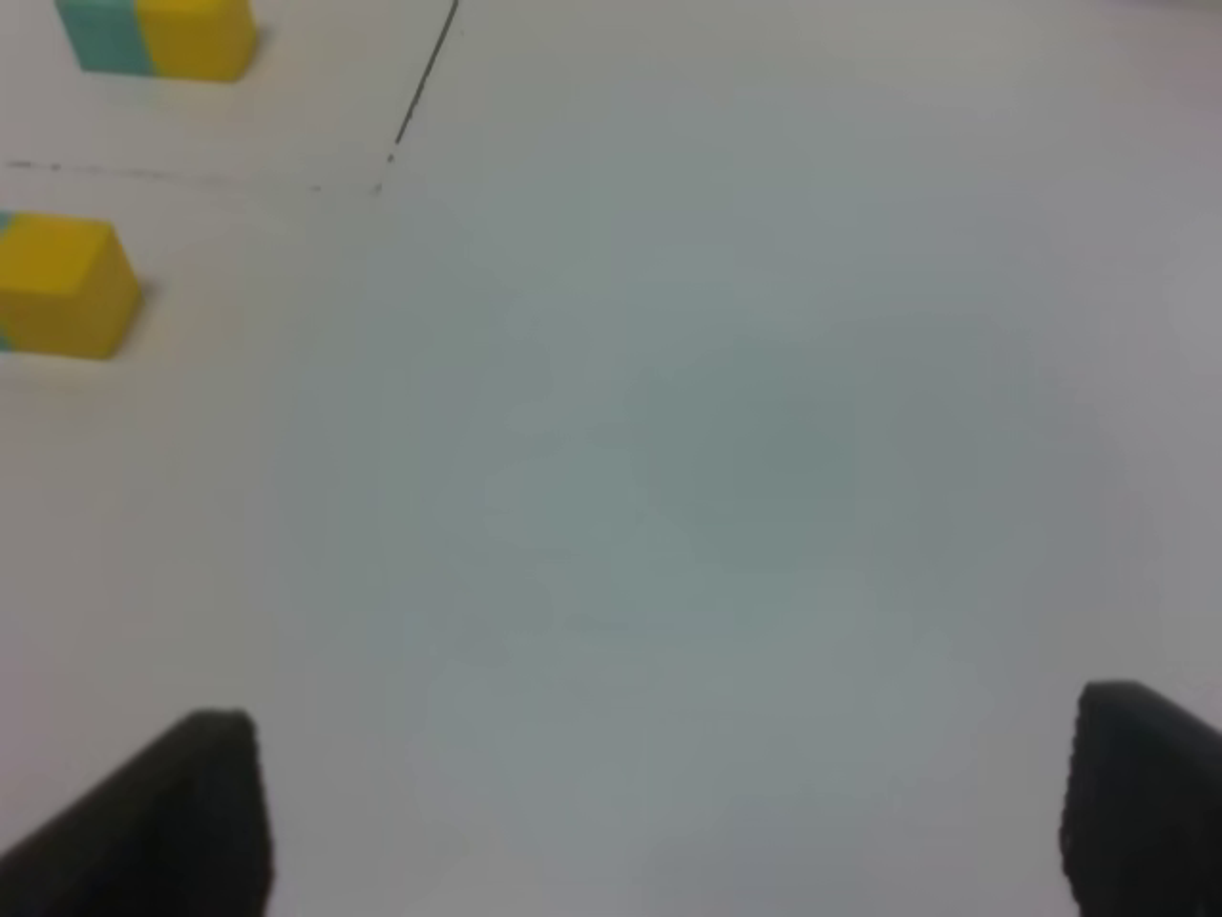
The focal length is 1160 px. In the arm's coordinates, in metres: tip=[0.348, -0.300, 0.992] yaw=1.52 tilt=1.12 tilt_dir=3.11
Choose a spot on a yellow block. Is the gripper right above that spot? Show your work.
Yellow block: pixel (69, 281)
Where the gripper would land: below the image
Offset right in the image: about -0.199 m
Offset up in the image: about 0.281 m
Image right, in the arm's axes = (cos(yaw), sin(yaw)) = (cos(1.52), sin(1.52)) = (0.051, 0.999)
Image up, in the arm's axes = (-sin(yaw), cos(yaw)) = (-0.999, 0.051)
Move = offset right * image right + offset up * image up = -0.199 * (0.051, 0.999) + 0.281 * (-0.999, 0.051) = (-0.291, -0.184) m
Goal = tip + move = (0.348, -0.300) + (-0.291, -0.184) = (0.057, -0.484) m
Distance to move = sqrt((-0.291)^2 + (-0.184)^2) = 0.344 m
Lined up (within 0.02 m)? 0.344 >= 0.02, so no
